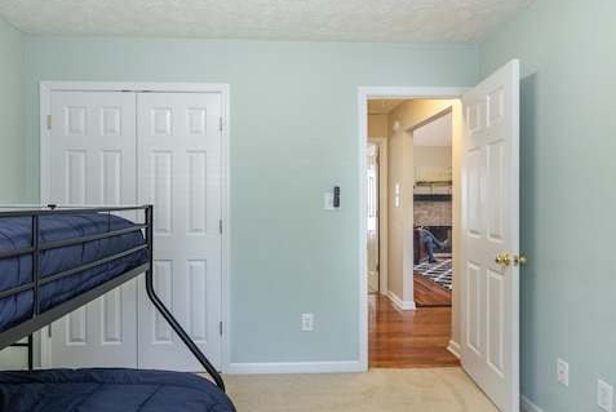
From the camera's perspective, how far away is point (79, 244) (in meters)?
1.42

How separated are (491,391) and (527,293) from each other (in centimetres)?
63

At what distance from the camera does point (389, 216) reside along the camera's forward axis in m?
5.12

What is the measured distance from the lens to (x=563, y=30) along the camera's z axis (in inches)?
82.2

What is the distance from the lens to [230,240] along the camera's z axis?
2.88 meters

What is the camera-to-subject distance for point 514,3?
235 cm

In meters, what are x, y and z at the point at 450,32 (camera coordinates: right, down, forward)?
(0.95, -1.16, 2.77)

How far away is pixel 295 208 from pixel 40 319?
73.7 inches

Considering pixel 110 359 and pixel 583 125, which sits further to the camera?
pixel 110 359

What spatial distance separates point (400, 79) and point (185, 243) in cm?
192

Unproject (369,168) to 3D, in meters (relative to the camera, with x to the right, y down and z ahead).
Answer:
(0.88, -0.53, 5.83)

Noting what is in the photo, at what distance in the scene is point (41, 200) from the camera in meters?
2.83

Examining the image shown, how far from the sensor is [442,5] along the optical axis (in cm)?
238

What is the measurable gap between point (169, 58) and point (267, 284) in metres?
1.71

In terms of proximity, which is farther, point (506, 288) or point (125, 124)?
point (125, 124)

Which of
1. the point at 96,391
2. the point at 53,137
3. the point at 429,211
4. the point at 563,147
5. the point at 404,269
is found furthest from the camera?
the point at 429,211

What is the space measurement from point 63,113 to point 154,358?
1.81 m

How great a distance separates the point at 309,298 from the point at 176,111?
161 centimetres

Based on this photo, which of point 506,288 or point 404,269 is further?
point 404,269

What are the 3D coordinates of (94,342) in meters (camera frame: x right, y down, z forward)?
(-1.49, 0.96, 2.86)

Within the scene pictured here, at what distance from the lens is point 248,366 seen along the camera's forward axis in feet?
9.44

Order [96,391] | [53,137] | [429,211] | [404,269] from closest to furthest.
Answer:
1. [96,391]
2. [53,137]
3. [404,269]
4. [429,211]

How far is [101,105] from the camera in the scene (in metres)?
2.86
